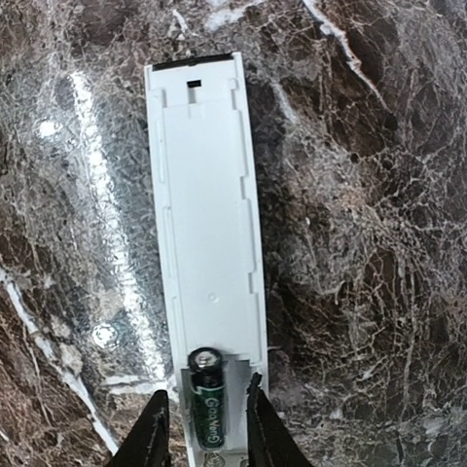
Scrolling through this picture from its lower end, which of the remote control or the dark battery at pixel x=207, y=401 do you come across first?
the dark battery

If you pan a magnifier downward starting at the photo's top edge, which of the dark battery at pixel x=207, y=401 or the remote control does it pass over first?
the remote control

